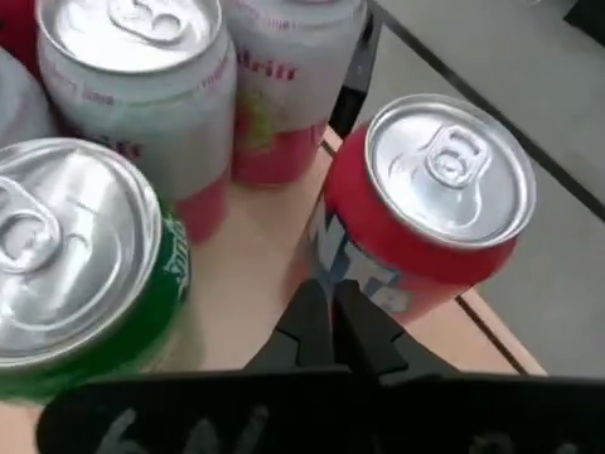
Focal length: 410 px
What's the z-distance of the red can at (437, 201) from the camera in meters? Tell me briefly.
It's 0.131m away.

Tell me the distance from the viewpoint to the spot at (514, 201). In meters, please. Tell me briefly.
0.135m.

the camera and the spot at (203, 274) less than 0.5m apart?
Yes

Quick one: depth of the green can at (34, 264) in meters? Tell me briefly.
Depth: 0.087m.

Camera-wise, the spot at (63, 208) or the spot at (509, 299), which is closer? Tell me briefly.
The spot at (63, 208), it seems.

